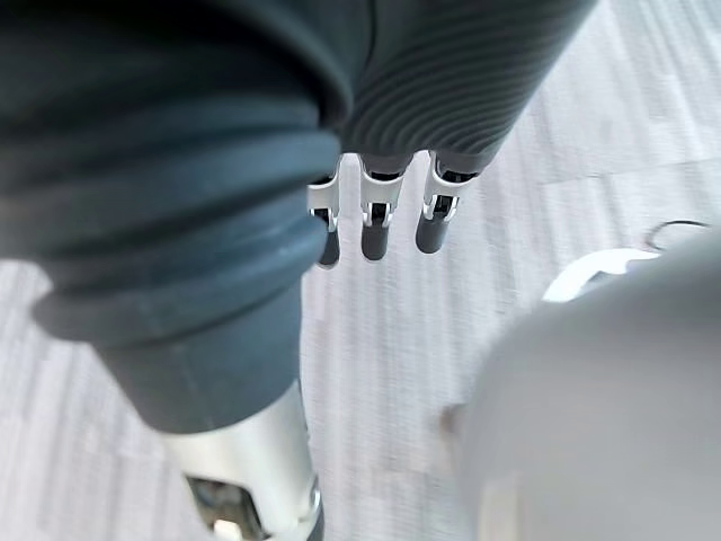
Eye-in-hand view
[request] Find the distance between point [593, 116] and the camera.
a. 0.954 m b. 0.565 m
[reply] b
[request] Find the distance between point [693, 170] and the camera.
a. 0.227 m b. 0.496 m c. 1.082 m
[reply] b
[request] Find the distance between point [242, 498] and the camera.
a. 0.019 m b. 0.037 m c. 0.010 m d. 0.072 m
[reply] d
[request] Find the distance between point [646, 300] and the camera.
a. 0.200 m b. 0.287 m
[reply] a
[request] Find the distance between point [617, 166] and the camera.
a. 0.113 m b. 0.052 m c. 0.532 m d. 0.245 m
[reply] c
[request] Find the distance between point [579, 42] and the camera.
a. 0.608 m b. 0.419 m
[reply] a
